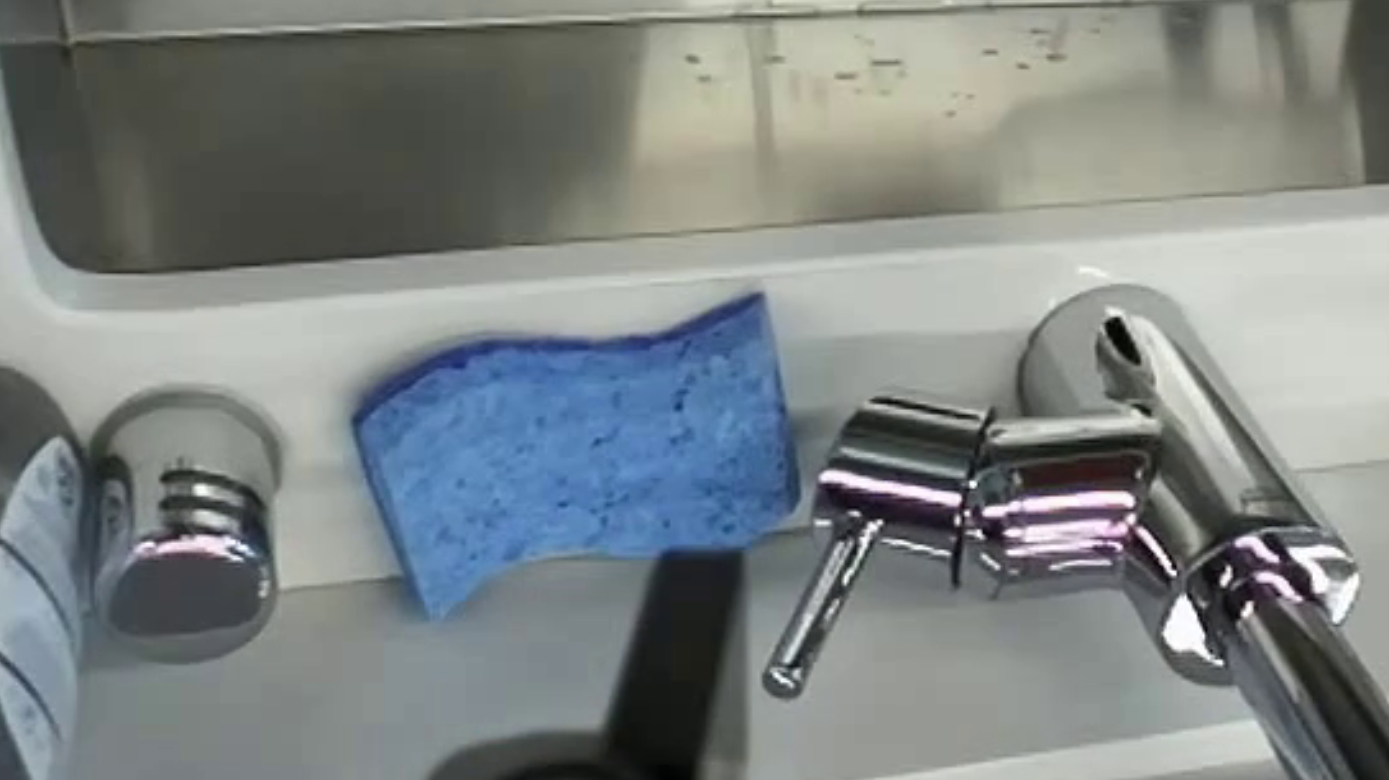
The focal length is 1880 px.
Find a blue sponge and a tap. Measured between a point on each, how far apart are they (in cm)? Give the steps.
Blue sponge: pixel (551, 446), depth ≈ 48.4 cm
Tap: pixel (1119, 489), depth ≈ 46.8 cm
Offset in the image plane ≈ 14.5 cm
Depth offset = 48.4 − 46.8 = 1.6 cm
Distance = √(offset in the image plane² + depth offset²) = √(14.5² + 1.6²) = 14.6 cm
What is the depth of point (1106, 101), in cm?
63.2
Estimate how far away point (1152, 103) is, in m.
0.637
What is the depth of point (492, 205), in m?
0.539
